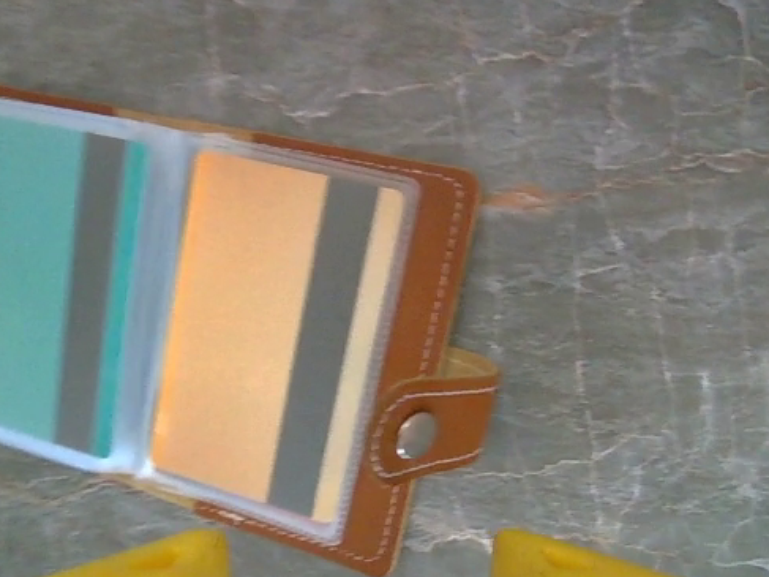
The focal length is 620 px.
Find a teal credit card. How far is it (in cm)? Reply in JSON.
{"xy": [56, 193], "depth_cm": 16.3}
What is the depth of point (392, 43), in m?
0.147
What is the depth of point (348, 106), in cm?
15.2
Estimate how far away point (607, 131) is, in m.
0.137
